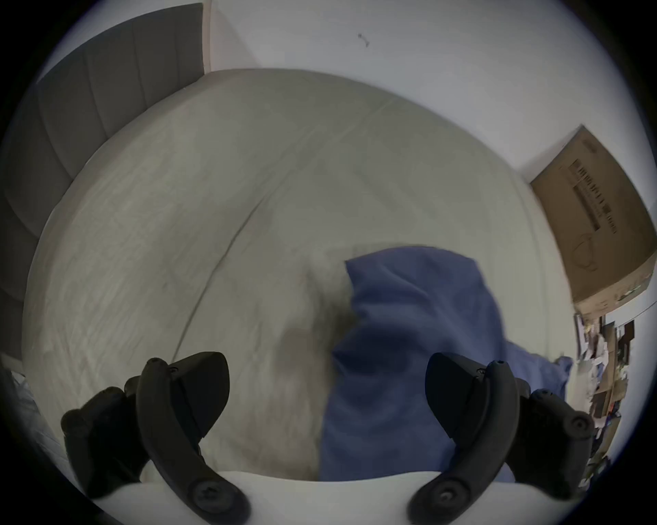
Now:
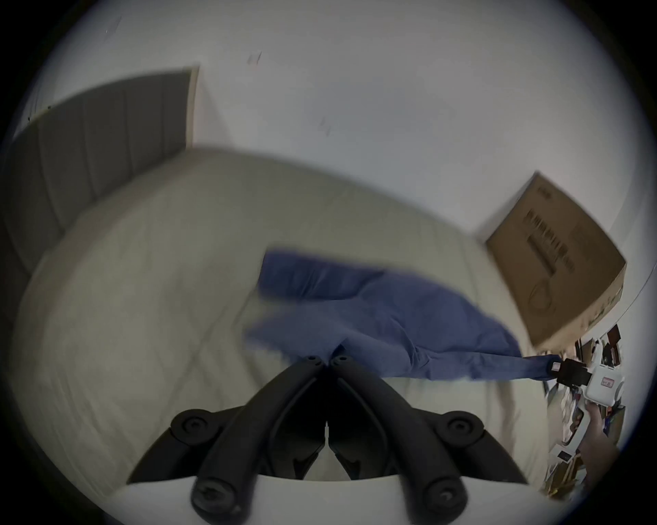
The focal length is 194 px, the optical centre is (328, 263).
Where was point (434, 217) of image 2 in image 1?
[483, 143]
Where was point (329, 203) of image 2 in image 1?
[377, 104]
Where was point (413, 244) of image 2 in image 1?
[470, 157]
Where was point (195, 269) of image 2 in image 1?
[225, 151]
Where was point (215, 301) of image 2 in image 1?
[253, 178]
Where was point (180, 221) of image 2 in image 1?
[205, 118]
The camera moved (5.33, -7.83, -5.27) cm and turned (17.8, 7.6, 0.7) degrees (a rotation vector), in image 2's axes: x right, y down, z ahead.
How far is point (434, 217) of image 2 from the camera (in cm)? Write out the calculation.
Same point in image 1: (483, 143)
Lens distortion: too large to triangulate
Estimated depth ≈ 68.1 cm
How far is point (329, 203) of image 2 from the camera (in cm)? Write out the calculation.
Same point in image 1: (377, 104)
Lens distortion: too large to triangulate
Estimated depth ≈ 48.2 cm
